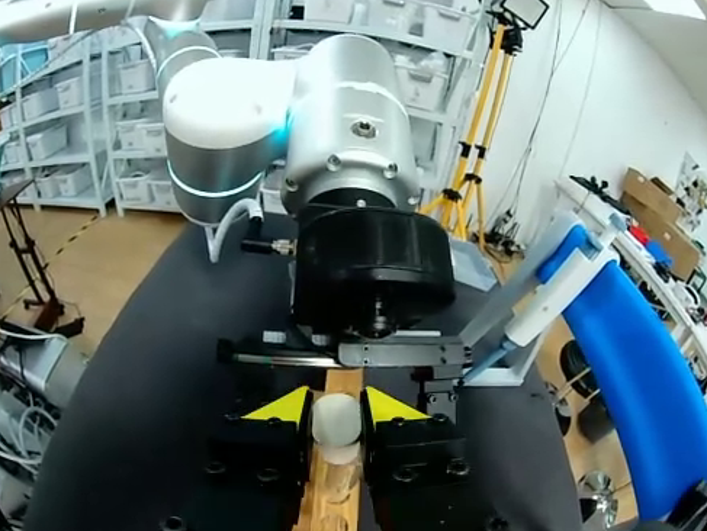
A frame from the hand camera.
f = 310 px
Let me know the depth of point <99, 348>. About 1.0 feet.
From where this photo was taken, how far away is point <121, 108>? About 5.6 feet.
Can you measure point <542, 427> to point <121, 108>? About 9.8 feet.
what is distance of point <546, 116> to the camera About 6.2 feet.
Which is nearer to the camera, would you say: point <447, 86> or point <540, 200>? Point <447, 86>.
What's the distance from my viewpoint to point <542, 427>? About 1.1 feet.
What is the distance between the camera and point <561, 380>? About 4.5 feet.
